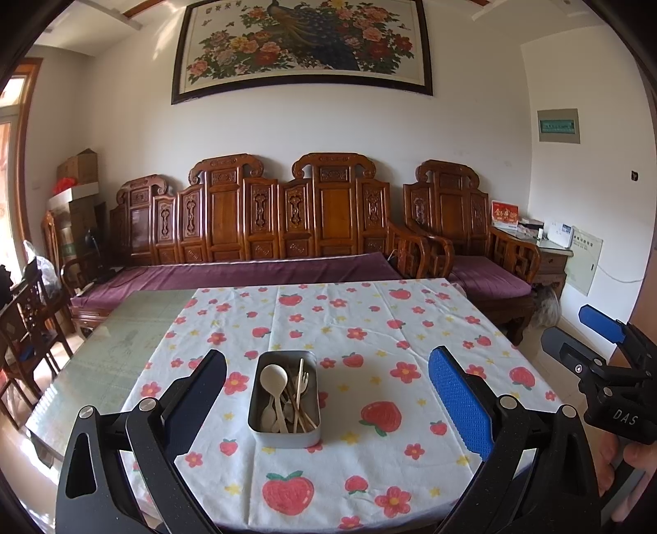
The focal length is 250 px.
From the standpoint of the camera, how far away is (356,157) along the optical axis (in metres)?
1.449

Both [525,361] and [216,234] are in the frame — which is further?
[216,234]

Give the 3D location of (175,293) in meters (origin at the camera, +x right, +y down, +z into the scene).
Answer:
(-0.611, 0.054, 0.884)

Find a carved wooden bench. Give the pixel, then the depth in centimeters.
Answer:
[254,222], 150.8 centimeters

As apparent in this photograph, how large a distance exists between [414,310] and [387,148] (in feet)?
3.896

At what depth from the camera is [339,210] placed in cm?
152.9

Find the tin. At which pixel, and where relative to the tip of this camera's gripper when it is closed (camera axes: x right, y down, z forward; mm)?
(286,436), offset (-67, 213, 212)

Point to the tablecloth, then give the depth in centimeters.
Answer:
[369, 473], 31.7 centimeters

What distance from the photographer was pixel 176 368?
52.1 cm

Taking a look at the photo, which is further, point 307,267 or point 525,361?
point 307,267

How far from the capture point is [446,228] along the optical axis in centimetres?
158.3

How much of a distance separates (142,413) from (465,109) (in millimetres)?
2134

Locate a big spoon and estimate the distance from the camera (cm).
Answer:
[273,379], 47.2 cm

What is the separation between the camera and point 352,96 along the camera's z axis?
1.321 metres

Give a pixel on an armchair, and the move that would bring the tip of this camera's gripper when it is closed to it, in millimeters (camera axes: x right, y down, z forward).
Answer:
(463, 222), offset (963, -443, 1448)

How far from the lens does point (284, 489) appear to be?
0.289 m

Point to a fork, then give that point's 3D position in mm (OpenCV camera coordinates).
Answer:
(304,379), at (-49, 206, 490)

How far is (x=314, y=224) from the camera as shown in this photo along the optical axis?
153.1 centimetres

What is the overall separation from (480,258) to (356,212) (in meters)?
0.924

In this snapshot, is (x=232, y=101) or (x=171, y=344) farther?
(x=232, y=101)

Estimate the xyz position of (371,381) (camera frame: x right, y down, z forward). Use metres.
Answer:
(0.094, 0.221, 0.514)

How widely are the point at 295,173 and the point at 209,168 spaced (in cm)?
57.6

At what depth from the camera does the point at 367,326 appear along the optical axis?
705mm
